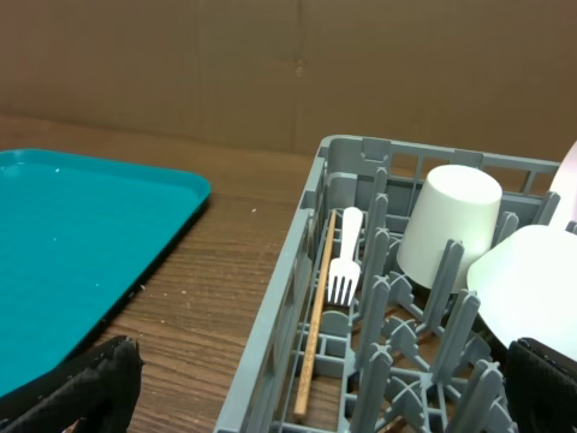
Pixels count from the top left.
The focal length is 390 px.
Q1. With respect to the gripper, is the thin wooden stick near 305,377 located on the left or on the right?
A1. I'd say left.

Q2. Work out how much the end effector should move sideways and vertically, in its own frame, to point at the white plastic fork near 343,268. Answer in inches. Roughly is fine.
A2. It's 1 in to the right and 4 in down.

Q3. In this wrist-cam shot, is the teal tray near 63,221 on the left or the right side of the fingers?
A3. I'm going with left.

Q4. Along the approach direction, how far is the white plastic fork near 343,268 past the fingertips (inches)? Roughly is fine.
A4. Estimated 8 in.

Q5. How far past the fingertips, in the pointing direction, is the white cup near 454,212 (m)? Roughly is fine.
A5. Approximately 0.19 m.

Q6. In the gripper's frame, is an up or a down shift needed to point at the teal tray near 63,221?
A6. In gripper coordinates, the vertical direction toward the teal tray near 63,221 is down.

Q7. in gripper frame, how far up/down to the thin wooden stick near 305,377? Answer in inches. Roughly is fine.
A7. The gripper's vertical error to the thin wooden stick near 305,377, expressed in its own frame, is 5 in down.

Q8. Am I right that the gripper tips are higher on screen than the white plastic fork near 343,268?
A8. No.

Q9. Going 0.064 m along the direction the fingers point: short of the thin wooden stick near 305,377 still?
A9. yes

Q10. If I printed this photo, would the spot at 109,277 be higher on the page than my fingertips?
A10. Yes.

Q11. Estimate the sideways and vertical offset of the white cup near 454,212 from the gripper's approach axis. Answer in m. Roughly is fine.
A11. The in-plane displacement from the gripper axis to the white cup near 454,212 amounts to 0.10 m to the right and 0.05 m down.

